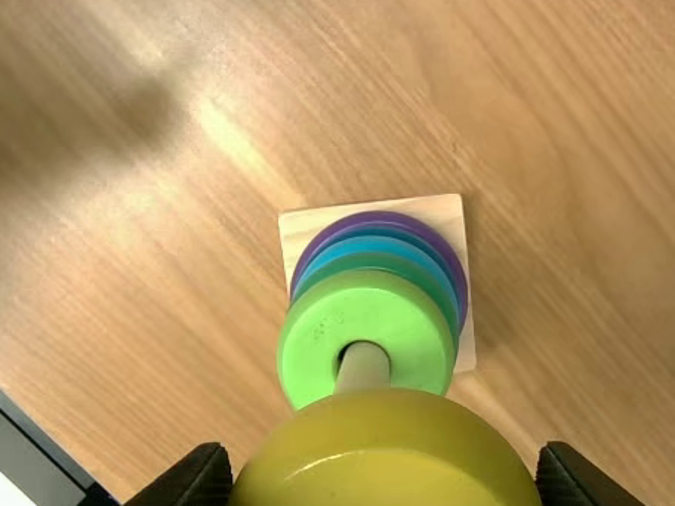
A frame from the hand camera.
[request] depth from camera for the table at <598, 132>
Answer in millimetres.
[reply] approximately 262 millimetres
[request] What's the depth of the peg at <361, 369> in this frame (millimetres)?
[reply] approximately 150 millimetres
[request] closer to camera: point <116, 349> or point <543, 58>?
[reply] point <543, 58>
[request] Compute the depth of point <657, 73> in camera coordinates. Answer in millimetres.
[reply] approximately 255 millimetres
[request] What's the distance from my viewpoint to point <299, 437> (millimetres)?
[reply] approximately 80 millimetres
